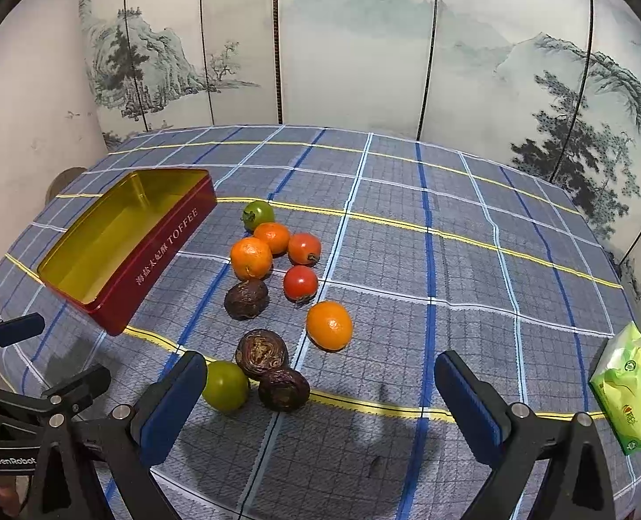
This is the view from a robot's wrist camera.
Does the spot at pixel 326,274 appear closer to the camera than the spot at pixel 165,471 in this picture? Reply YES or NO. NO.
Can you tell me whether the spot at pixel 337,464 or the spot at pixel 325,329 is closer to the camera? spot at pixel 337,464
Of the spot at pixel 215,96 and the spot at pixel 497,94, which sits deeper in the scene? spot at pixel 215,96
